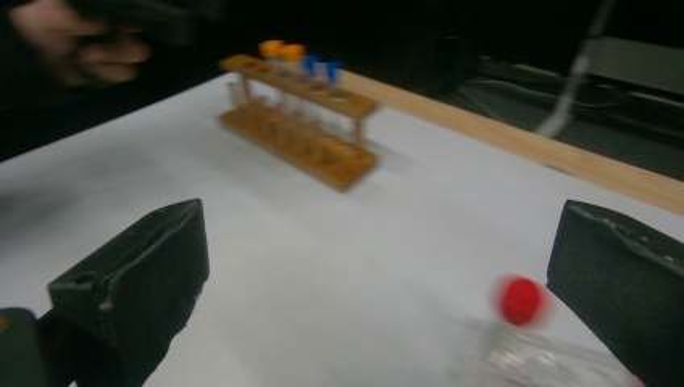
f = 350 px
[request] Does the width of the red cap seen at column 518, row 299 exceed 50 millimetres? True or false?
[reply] false
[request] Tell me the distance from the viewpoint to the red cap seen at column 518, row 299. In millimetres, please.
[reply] about 152 millimetres
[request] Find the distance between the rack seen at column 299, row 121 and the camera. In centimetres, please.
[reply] about 39.5 centimetres
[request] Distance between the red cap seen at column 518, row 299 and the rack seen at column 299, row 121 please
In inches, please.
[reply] about 11.8 inches
